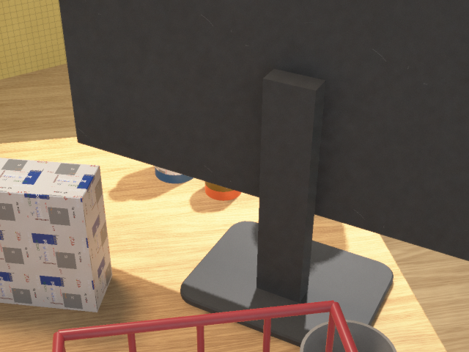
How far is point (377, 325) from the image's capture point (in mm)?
804

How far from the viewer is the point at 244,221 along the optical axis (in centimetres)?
94.6

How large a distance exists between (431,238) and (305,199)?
0.133 meters

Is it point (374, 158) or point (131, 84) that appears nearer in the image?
point (374, 158)

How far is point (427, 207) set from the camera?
2.320 feet

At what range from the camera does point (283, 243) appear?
78.5 centimetres

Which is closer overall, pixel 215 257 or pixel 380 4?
pixel 380 4

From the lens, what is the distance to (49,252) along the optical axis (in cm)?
77.6

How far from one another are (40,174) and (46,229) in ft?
0.195

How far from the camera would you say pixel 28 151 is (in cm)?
110.9

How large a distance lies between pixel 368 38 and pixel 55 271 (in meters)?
0.418

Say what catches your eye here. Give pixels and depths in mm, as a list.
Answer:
- monitor [288, 131]: 708 mm

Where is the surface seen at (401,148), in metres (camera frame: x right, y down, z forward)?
(0.161, -0.026, 0.688)

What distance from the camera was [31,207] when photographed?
74.4 centimetres

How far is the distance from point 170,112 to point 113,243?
21.4 centimetres

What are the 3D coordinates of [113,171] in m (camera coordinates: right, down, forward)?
(-0.180, -0.006, 1.062)

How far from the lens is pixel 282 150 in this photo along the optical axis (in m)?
0.723

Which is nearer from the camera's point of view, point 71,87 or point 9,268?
point 9,268
